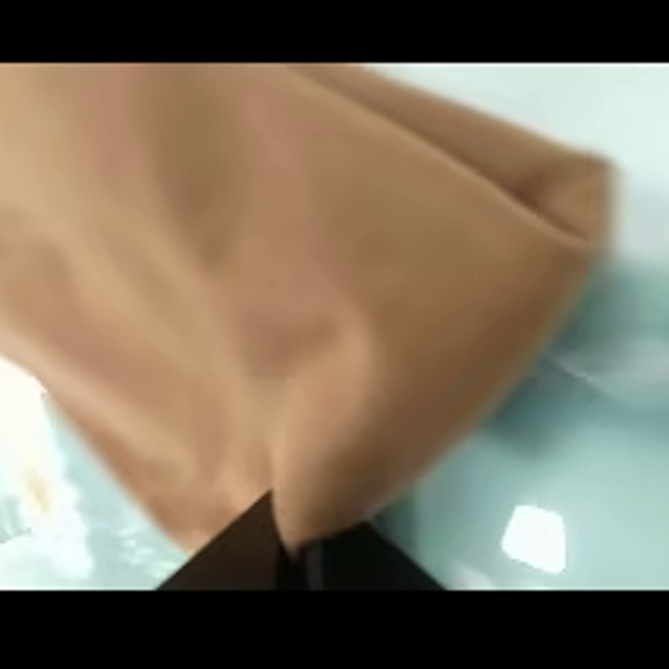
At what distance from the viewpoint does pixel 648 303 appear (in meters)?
0.13

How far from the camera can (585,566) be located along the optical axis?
0.16m

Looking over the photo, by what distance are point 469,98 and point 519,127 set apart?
12 millimetres

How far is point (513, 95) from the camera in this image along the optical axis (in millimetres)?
136

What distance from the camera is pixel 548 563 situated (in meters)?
0.16

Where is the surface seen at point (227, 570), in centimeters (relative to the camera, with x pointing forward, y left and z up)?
(13.4, 2.0, -4.5)

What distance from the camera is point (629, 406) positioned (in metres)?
0.14

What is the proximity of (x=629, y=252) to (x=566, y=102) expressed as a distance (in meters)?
0.03

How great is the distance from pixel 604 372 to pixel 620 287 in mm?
17

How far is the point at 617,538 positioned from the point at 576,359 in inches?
1.52

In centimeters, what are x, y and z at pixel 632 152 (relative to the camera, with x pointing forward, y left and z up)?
(12.4, -4.9, 3.0)

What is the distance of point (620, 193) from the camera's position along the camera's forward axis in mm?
128

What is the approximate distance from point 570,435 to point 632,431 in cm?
1.3

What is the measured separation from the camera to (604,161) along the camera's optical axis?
0.420 ft

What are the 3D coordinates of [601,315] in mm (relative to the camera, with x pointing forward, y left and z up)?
(137, -49, 3)

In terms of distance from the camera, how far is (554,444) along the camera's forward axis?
0.15 meters

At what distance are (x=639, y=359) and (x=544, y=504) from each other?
0.04m

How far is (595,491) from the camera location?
149 millimetres
